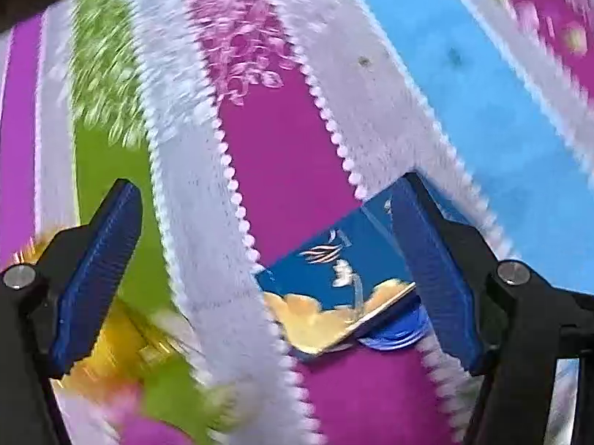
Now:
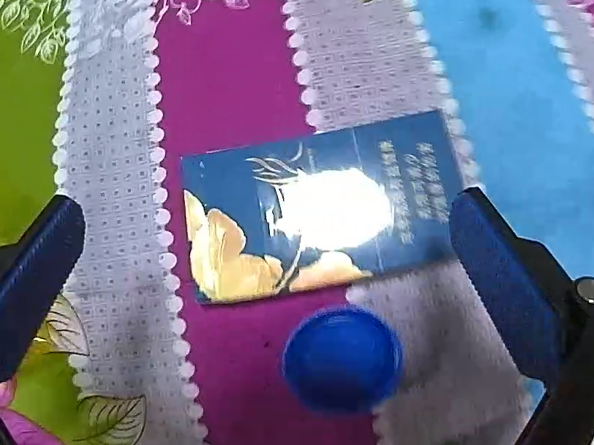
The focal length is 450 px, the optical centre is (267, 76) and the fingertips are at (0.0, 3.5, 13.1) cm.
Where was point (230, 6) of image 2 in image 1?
[269, 87]
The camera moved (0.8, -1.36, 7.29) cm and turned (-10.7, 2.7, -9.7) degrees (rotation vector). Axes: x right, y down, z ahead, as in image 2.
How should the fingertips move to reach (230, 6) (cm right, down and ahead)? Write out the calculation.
In image 1: (269, 87)
Lens distortion: small
Without the rotation = (269, 87) rotated by (10.7, -2.7, 9.7) degrees = (253, 1)
Disparity in x = 253 - 230 = 23 px
Pixels from centre = 253 - 267 = -14 px
Depth = (focal length * move right - pixels from centre * move ahead) / disparity = (450 * 0.8 - (-14) * 7.29) / 23 = (360 - (-102.06)) / 23 = 462.06 / 23 = 20.1 cm
Right of the camera = (x - centre x) * depth / focal length = (230 - 267) * 20.1 / 450 = -1.7 cm
Down from the camera = (y - centre y) * depth / focal length = (6 - 76) * 20.1 / 450 = -3.1 cm
Offset = (right, down, depth) - fingertips = (-1.7, -3.1, 20.1) - (0.0, 3.5, 13.1) = (-1.7, -6.6, 7.0) cm
Between the fingers? no
